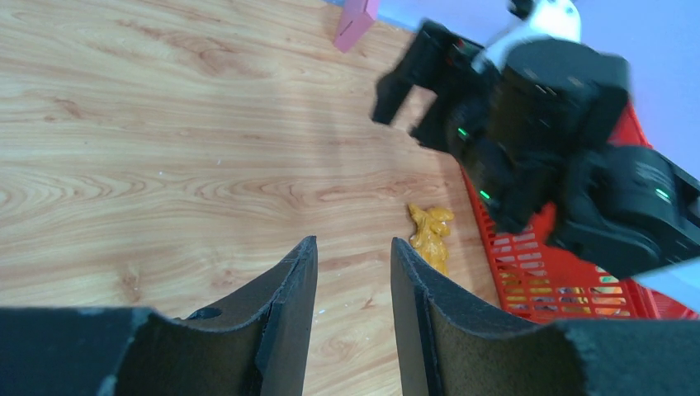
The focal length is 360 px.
Tell me how far it is between the spot at [240, 223] and the spot at [17, 70]. [millimeters] No need to be exact. Reply in plain English.

The actual distance between the spot at [240, 223] and the spot at [17, 70] is close to 245 mm.

the depth at the spot at [677, 124]? [millimeters] No need to be exact. Reply in plain English.

In camera coordinates, the spot at [677, 124] has a depth of 657 mm.

Give me the range from the camera to the spot at [560, 271]. [millimeters] No need to be exact. Reply in plain English.

From where the picture was taken, the spot at [560, 271] is about 563 mm away.

Which is at a greater distance from the camera, the spot at [240, 223] or the spot at [67, 146]? Reply in plain English.

Of the spot at [240, 223] and the spot at [67, 146], the one farther from the camera is the spot at [240, 223].

Find which of the spot at [406, 357] and the spot at [17, 70] lies farther from the camera. Reply in plain English.

Seen from the camera, of the spot at [406, 357] and the spot at [17, 70] the further one is the spot at [17, 70].

Depth to the spot at [54, 293], please. [millimeters] No need to be exact. Reply in plain English.

In this image, the depth of the spot at [54, 293] is roughly 296 mm.

how far away is the spot at [406, 357] from the spot at [560, 271]
[millimeters] No need to be exact. Reply in plain English.

The spot at [560, 271] and the spot at [406, 357] sit about 563 mm from each other.

